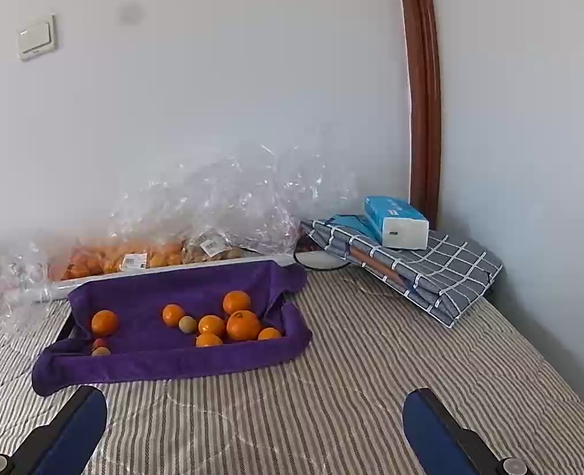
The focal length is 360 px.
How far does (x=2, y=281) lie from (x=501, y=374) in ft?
2.621

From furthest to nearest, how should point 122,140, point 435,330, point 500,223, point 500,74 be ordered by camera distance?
1. point 122,140
2. point 500,223
3. point 500,74
4. point 435,330

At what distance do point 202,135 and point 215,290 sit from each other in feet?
1.055

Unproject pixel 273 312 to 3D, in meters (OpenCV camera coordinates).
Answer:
(-0.025, 0.103, 0.486)

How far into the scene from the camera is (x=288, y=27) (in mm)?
641

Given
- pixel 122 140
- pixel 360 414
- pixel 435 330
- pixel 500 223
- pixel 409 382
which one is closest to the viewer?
pixel 360 414

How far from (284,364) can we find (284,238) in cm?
24.4

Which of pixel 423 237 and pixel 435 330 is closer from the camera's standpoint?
pixel 435 330

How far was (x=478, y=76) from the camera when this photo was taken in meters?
0.565

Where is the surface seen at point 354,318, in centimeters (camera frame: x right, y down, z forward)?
(9.1, 11.4, 49.4)

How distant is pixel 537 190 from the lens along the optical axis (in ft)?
1.579

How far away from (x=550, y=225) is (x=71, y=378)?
73.8 centimetres

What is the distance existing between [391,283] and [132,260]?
467 millimetres

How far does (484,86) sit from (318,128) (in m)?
0.357

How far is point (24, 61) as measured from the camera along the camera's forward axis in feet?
1.698

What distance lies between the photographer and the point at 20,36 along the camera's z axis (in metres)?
0.491

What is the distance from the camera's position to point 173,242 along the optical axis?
662 millimetres

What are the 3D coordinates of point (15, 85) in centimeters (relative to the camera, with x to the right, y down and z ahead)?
(-55.9, -35.2, 52.9)

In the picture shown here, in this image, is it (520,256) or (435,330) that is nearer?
(435,330)

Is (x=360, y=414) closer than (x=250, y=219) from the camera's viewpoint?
Yes

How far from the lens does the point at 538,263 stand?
0.495 m

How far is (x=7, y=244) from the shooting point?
632mm

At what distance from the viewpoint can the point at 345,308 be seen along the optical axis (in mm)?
520
